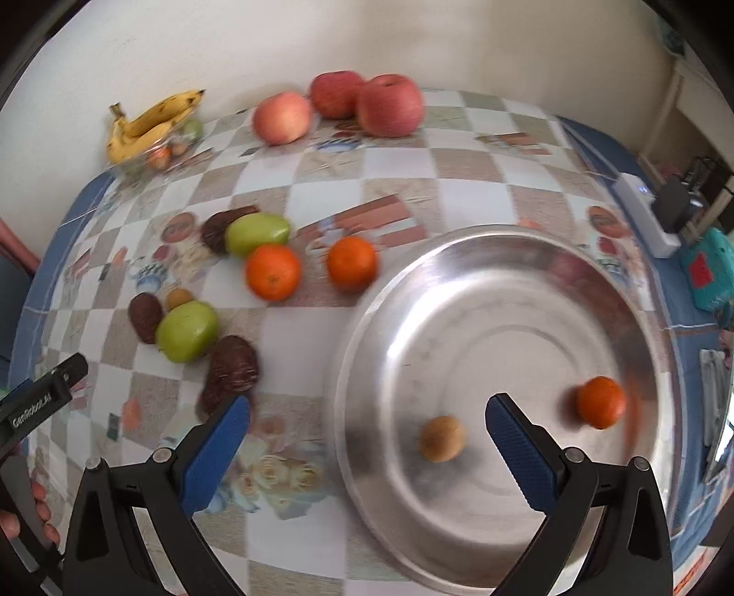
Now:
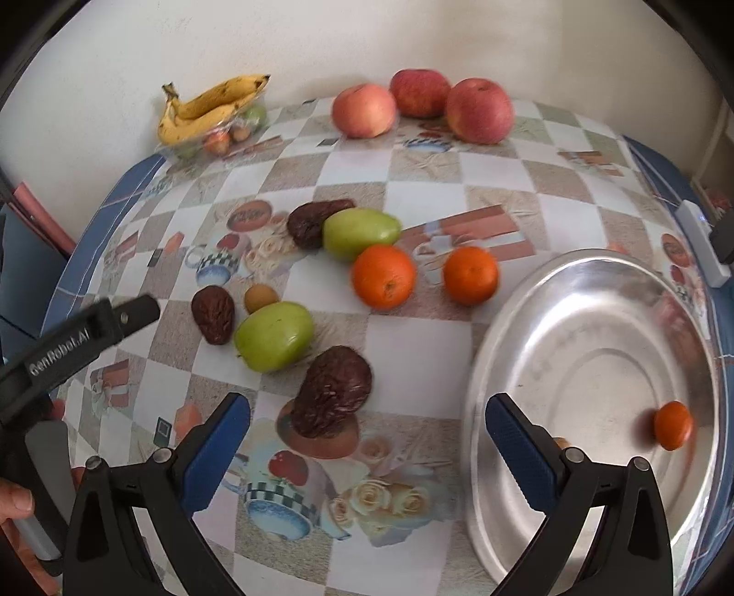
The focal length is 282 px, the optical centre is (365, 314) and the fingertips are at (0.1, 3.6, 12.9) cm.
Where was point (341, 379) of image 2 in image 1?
[230, 363]
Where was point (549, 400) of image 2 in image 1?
[440, 378]
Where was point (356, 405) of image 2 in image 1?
[246, 385]
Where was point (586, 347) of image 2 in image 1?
[485, 325]
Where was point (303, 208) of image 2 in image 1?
[214, 217]
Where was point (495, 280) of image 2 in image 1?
[372, 267]
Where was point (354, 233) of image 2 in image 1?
[247, 236]
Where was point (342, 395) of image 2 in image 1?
[231, 377]
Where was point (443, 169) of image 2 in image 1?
[345, 166]
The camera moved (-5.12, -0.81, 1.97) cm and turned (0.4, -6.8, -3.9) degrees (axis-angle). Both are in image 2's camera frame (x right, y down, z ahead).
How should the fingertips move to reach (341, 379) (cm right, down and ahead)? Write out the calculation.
In image 1: (230, 363)
Lens distortion: too large to triangulate
Depth: about 14.0 cm
Right of the camera = (x - centre x) * depth / focal length = (341 - 365) * 14.0 / 282 = -1.2 cm
Down from the camera = (y - centre y) * depth / focal length = (379 - 314) * 14.0 / 282 = 3.2 cm
From the fingertips = (right, down, depth) - fingertips = (-1.2, 3.2, 14.0) - (0.1, 3.6, 12.9) = (-1.3, -0.4, 1.1) cm
Between the fingers? maybe
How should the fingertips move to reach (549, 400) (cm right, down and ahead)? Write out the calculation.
In image 1: (440, 378)
Lens distortion: too large to triangulate
Depth: about 14.2 cm
Right of the camera: about 11.4 cm
Down from the camera: about 5.3 cm
From the fingertips = (right, down, depth) - fingertips = (11.4, 5.3, 14.2) - (0.1, 3.6, 12.9) = (11.3, 1.7, 1.3) cm
Between the fingers? no
